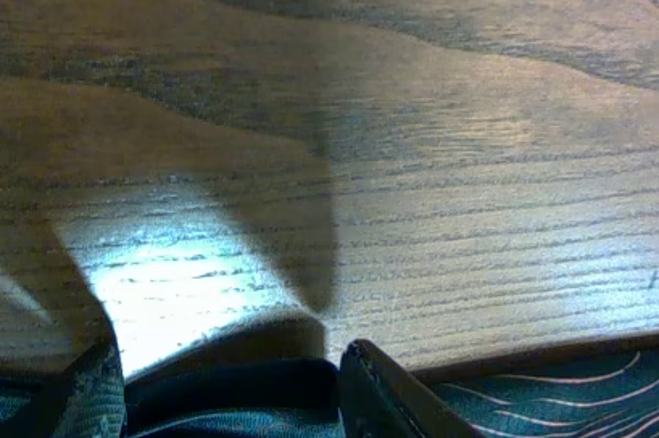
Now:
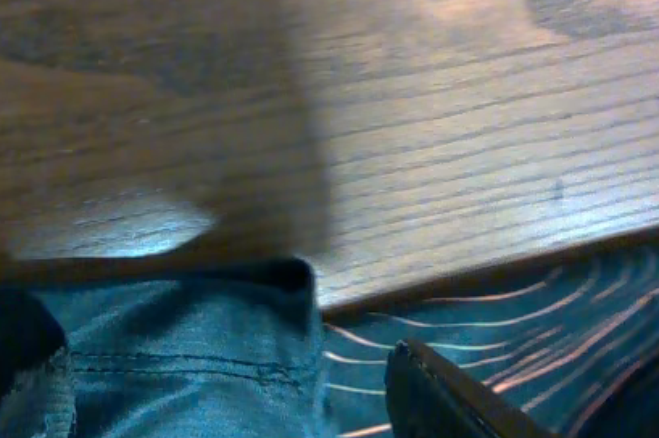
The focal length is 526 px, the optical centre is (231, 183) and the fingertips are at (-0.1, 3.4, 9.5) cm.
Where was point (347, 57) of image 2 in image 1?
[493, 139]
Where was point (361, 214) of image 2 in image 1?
[467, 287]
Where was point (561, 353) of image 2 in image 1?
[619, 432]
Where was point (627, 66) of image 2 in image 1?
out of view
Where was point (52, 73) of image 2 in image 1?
[217, 130]
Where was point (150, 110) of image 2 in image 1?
[300, 173]
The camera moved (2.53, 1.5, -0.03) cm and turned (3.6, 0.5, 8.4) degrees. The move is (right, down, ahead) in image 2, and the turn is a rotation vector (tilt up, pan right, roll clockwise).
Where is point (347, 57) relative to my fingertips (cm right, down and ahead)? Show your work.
Match in image 1: (493, 139)
Lens distortion: small
Without the rotation = (493, 139) rotated by (-3.6, -0.5, -8.4) degrees = (479, 135)
Disparity in x = 479 - 347 = 132 px
Pixels from centre = 479 - 231 = 248 px
Depth = (focal length * move right - pixels from centre * move ahead) / disparity = (526 * 2.53 - 248 * (-0.03)) / 132 = (1330.78 - (-7.44)) / 132 = 1338.22 / 132 = 10.1 cm
Right of the camera = (x - centre x) * depth / focal length = (347 - 231) * 10.1 / 526 = 2.2 cm
Down from the camera = (y - centre y) * depth / focal length = (57 - 183) * 10.1 / 526 = -2.4 cm
Offset = (right, down, depth) - fingertips = (2.2, -2.4, 10.1) - (-0.1, 3.4, 9.5) = (2.3, -5.8, 0.6) cm
Between the fingers? no
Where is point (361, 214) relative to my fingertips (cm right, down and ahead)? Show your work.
Match in image 1: (467, 287)
Lens distortion: small
Without the rotation = (467, 287) rotated by (-3.6, -0.5, -8.4) degrees = (480, 285)
Disparity in x = 480 - 361 = 119 px
Pixels from centre = 480 - 231 = 249 px
Depth = (focal length * move right - pixels from centre * move ahead) / disparity = (526 * 2.53 - 249 * (-0.03)) / 119 = (1330.78 - (-7.47)) / 119 = 1338.25 / 119 = 11.2 cm
Right of the camera = (x - centre x) * depth / focal length = (361 - 231) * 11.2 / 526 = 2.8 cm
Down from the camera = (y - centre y) * depth / focal length = (214 - 183) * 11.2 / 526 = 0.7 cm
Offset = (right, down, depth) - fingertips = (2.8, 0.7, 11.2) - (-0.1, 3.4, 9.5) = (2.9, -2.7, 1.7) cm
Between the fingers? no
